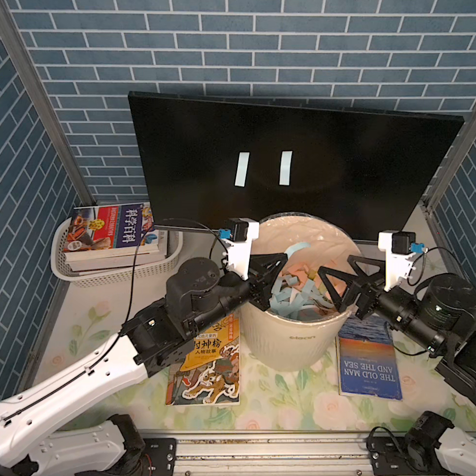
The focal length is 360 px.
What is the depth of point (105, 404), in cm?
82.2
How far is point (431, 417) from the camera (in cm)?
68.4
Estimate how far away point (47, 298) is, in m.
1.02
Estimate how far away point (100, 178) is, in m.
1.19
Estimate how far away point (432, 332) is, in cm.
51.2
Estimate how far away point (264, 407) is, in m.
0.82
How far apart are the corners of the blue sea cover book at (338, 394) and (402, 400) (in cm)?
15.2
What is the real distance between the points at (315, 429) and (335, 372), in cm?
13.8
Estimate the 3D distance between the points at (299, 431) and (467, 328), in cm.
49.5
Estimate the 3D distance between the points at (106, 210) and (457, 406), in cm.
103.3
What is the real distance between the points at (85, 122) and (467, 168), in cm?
113.8
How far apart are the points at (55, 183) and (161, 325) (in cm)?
76.0
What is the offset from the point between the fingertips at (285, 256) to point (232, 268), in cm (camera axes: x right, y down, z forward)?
-9.2, 1.7, -4.4
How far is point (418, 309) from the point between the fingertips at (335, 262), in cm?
16.1
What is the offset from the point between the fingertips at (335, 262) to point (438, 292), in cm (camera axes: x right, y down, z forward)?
9.4, 2.5, -16.8
